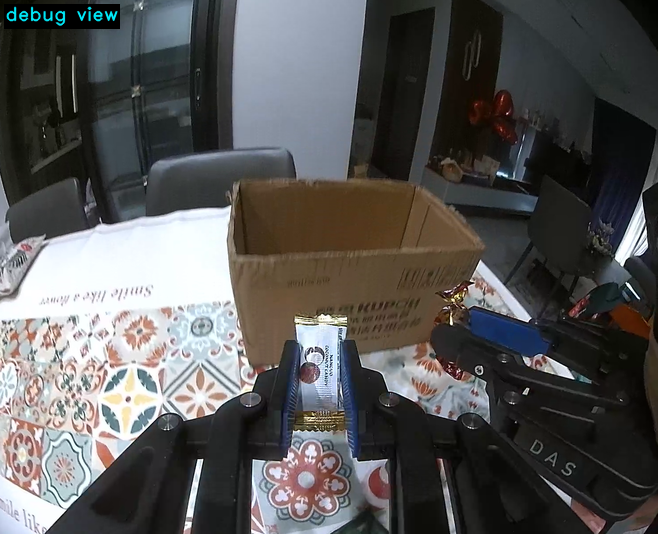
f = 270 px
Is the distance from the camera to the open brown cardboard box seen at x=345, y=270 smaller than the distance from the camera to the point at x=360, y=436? no
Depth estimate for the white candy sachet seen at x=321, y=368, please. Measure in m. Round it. 0.12 m
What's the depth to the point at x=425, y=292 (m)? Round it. 0.25 m
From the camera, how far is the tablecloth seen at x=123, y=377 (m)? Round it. 0.23 m
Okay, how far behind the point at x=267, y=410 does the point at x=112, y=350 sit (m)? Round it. 0.18 m
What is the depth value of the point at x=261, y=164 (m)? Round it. 0.60 m
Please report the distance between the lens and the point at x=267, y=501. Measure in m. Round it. 0.16 m
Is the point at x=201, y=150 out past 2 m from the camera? no
